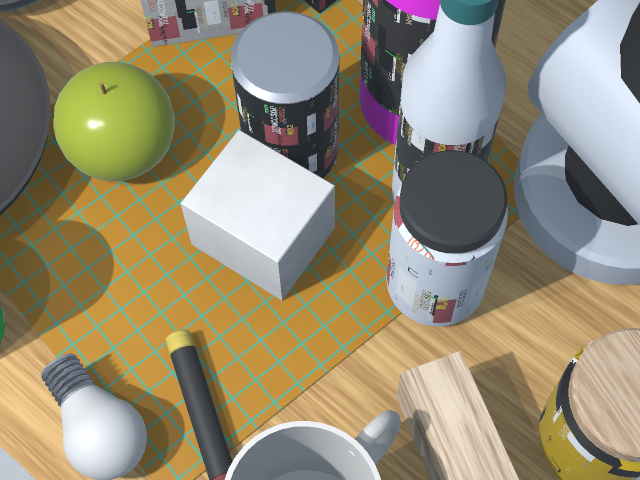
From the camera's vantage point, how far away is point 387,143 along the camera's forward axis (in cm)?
80.6

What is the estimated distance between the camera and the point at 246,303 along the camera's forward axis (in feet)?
2.483

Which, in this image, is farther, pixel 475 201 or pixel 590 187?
pixel 590 187

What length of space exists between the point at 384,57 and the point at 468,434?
23.8cm

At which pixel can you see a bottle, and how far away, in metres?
(451,88), 0.634 metres

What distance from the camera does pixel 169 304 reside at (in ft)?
2.484

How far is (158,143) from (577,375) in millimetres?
310

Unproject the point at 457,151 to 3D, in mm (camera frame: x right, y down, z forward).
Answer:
(79, -51, 655)

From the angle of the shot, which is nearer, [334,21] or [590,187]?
[590,187]

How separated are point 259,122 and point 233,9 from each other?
0.140 m

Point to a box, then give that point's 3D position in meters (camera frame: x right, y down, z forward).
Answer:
[260,214], at (-0.037, -0.016, 0.712)

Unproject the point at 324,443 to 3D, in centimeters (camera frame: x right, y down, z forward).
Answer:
(0.3, 11.4, 64.3)

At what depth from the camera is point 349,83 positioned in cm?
82.7

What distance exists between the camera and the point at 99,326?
751 millimetres

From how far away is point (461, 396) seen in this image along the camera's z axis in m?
0.678

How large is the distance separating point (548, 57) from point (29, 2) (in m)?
0.384

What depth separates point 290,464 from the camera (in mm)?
690

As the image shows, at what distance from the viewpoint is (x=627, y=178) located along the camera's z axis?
652mm

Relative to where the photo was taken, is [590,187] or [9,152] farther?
[9,152]
